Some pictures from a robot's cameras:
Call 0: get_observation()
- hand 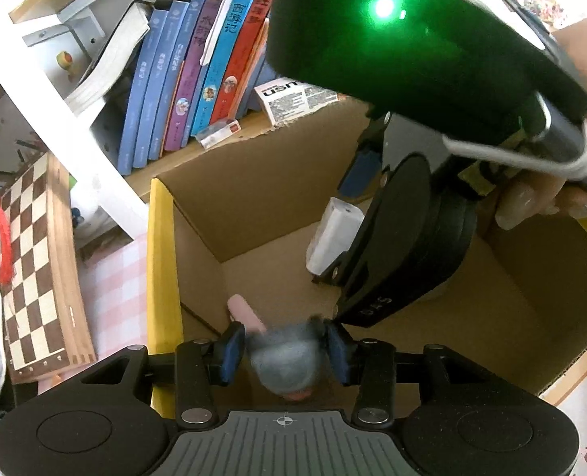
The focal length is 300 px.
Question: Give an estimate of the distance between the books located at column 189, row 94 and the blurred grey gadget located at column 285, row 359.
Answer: 0.342 m

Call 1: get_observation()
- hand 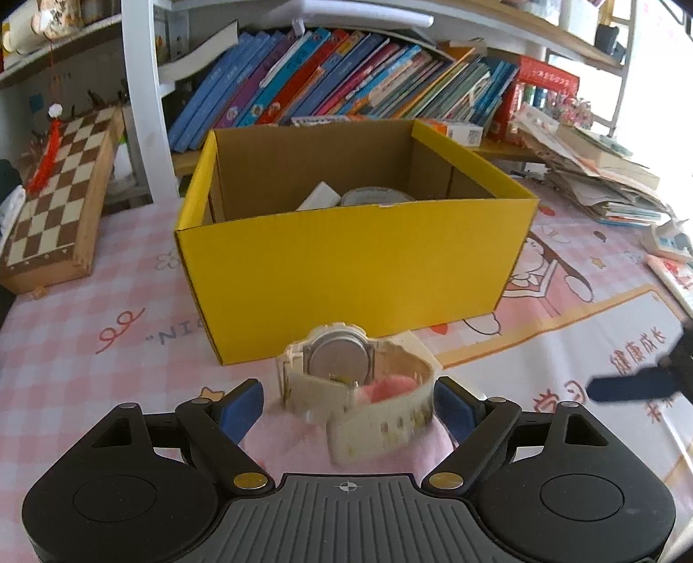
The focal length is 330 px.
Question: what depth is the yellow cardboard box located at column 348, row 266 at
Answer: 0.201 m

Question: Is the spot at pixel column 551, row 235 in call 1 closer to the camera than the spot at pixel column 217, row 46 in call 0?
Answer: Nope

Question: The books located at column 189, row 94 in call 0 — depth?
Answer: 0.333 m

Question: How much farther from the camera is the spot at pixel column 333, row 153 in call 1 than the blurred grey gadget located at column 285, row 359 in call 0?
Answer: 0.243 m

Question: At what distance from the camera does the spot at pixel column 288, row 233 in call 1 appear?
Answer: 0.174 m

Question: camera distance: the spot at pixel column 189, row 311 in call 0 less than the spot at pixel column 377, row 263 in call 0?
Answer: Nope

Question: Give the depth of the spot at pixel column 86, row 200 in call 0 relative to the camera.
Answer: 0.361 m

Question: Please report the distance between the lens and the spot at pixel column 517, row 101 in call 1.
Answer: 0.564 m

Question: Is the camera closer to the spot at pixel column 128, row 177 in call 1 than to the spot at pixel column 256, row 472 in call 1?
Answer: Nope

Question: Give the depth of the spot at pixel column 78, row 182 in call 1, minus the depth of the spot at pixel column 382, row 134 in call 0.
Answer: 0.136 m

